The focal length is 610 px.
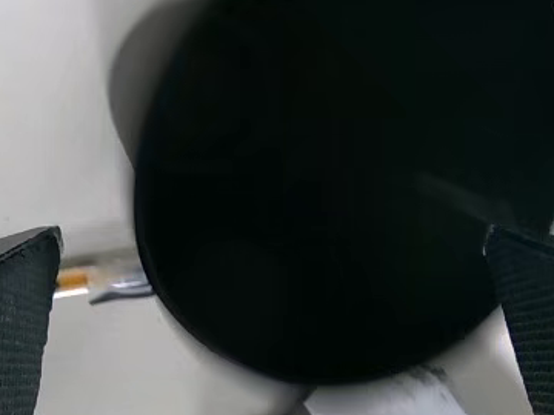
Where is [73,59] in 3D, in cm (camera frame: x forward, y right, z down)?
(18.3, -6.3, -4.6)

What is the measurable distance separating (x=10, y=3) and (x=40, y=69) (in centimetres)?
2.1

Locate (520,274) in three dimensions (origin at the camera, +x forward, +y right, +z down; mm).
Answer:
(96, 37, 10)

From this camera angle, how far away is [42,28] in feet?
0.582

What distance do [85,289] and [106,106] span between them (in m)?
0.062

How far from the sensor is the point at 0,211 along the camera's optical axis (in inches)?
7.34

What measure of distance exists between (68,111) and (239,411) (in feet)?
0.428

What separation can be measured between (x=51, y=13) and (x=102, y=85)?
26 mm

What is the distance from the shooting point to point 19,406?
0.081 meters

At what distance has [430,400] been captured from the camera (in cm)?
24.0

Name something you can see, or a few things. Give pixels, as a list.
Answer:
- black cup (357, 146)

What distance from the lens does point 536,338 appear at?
0.302 feet

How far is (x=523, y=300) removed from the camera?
0.314 ft

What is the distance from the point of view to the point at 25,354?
0.084 meters

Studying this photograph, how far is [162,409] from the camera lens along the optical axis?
0.223 m
